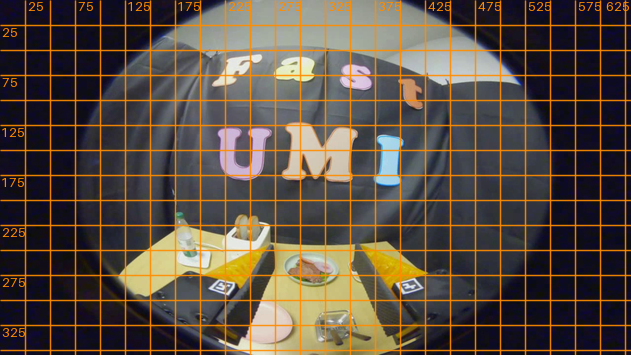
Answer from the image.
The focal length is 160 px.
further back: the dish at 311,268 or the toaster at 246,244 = dish
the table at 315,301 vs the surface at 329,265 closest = table at 315,301
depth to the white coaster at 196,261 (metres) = 0.383
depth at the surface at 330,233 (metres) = 0.819
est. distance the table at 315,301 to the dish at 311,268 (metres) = 0.141
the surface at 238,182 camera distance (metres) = 0.734
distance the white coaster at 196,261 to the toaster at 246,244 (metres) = 0.268
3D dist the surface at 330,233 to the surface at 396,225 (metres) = 0.393
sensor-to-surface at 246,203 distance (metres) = 0.754
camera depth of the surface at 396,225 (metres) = 0.833
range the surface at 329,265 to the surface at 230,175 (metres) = 0.657
